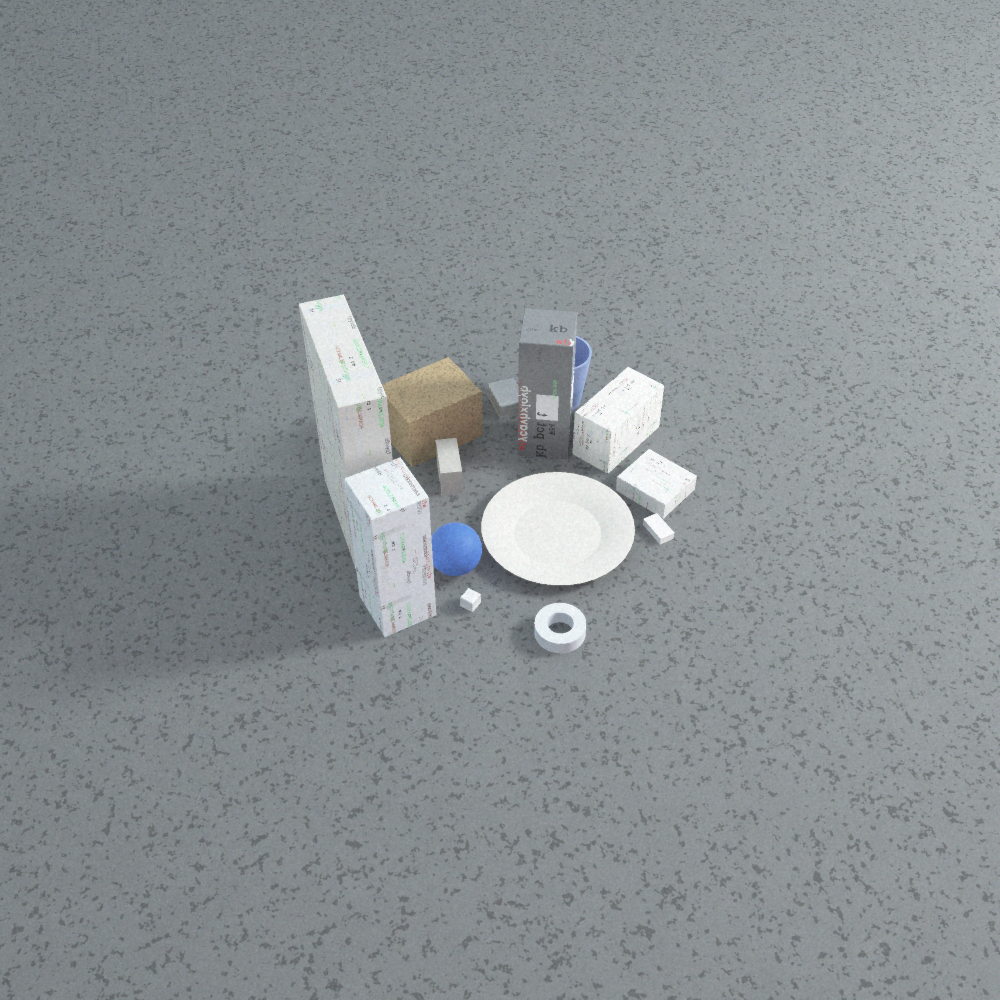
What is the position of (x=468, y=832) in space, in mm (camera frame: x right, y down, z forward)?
(-33, 351, 1317)

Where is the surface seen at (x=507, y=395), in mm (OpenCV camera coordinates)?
(11, -147, 1759)

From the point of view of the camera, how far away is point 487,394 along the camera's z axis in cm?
179.1

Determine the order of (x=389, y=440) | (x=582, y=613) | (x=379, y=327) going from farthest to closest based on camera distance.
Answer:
1. (x=379, y=327)
2. (x=582, y=613)
3. (x=389, y=440)

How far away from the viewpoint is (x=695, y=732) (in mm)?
1402

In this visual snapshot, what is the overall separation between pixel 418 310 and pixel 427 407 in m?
0.33

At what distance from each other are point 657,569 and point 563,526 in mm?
135

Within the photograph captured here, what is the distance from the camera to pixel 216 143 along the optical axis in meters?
2.28

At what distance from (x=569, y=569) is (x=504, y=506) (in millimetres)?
133

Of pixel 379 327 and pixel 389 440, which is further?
pixel 379 327

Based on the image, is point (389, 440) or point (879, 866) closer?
point (879, 866)

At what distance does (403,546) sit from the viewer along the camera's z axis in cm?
140.2

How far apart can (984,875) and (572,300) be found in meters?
1.04

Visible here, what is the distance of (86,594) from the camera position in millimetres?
1543

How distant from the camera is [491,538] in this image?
1586 millimetres

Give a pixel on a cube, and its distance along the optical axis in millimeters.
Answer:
(470, 600), 1511 millimeters

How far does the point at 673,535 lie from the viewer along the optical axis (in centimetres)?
159.9

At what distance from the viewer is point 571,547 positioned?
1.59 meters
